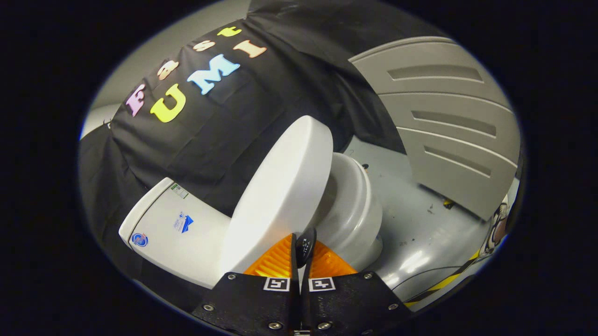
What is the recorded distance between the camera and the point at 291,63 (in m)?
0.848

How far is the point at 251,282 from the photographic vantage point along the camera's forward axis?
0.060 m

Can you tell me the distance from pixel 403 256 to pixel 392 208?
0.221 meters

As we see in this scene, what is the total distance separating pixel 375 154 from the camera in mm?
762

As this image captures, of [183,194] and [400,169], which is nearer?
[183,194]

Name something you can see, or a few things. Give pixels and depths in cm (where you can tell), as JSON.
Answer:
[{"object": "grey ribbed panel", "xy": [449, 125]}, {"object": "white tank", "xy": [173, 228]}, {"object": "grey floor", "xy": [420, 233], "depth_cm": 35.0}]

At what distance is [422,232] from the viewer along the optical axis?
34.9 cm

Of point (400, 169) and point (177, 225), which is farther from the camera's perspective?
point (400, 169)

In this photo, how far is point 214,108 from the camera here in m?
0.809

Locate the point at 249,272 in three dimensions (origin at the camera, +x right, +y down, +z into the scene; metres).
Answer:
(-0.035, 0.075, 0.077)

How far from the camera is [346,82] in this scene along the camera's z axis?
0.823m

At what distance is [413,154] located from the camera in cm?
36.6

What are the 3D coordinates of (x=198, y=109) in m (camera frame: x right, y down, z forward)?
(-0.716, -0.505, 0.778)

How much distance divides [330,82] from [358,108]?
0.304 m

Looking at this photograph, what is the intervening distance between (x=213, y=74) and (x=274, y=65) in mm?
467

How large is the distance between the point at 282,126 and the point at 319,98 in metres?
0.369

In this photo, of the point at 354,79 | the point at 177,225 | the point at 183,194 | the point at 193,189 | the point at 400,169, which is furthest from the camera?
the point at 193,189

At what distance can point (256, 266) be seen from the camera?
0.279ft
